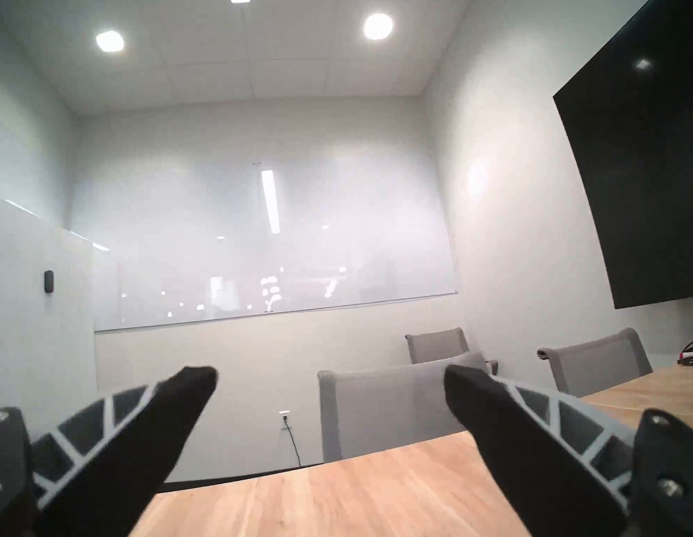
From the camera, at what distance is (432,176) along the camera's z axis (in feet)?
9.64

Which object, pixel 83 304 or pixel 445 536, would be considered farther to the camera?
pixel 83 304

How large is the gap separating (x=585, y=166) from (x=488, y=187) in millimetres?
918

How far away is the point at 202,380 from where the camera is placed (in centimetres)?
9.7

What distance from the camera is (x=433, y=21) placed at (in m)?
2.27

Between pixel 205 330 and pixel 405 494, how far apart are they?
2191mm

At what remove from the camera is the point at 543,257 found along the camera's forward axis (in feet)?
5.89

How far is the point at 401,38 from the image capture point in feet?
7.92

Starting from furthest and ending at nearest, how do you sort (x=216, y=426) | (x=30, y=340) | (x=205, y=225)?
(x=205, y=225) → (x=216, y=426) → (x=30, y=340)

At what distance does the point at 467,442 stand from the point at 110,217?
282.5 cm

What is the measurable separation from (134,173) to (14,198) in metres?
0.93

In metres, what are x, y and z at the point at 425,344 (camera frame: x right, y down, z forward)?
(0.580, 0.547, 2.464)

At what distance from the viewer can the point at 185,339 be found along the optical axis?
234.3 cm

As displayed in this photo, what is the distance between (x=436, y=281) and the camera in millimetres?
2732

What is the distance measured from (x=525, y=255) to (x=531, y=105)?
0.82m

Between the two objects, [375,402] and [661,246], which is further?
[661,246]

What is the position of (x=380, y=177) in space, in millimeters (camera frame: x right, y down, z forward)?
(293, -763, 2860)

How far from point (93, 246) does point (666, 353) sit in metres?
3.21

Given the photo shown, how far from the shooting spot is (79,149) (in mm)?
2496

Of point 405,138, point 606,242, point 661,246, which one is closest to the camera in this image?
point 661,246

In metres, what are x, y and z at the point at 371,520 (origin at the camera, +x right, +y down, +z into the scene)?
(0.036, 0.342, 0.425)

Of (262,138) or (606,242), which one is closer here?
(606,242)

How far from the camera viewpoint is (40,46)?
68.53 inches
